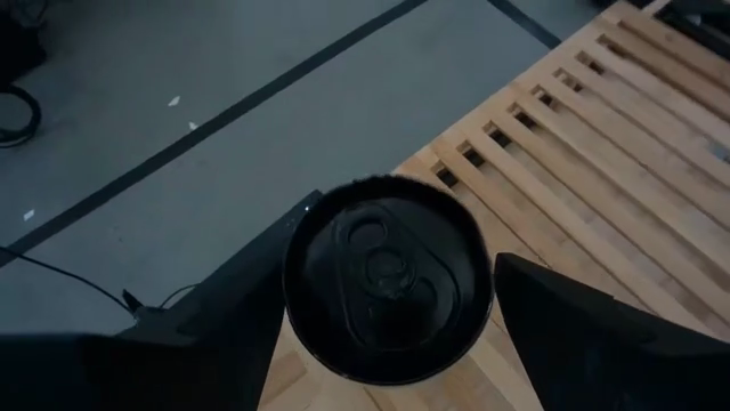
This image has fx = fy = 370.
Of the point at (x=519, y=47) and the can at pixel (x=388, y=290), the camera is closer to the can at pixel (x=388, y=290).
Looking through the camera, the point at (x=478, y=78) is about 5.0 ft away.
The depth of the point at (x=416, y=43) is 5.3 ft.
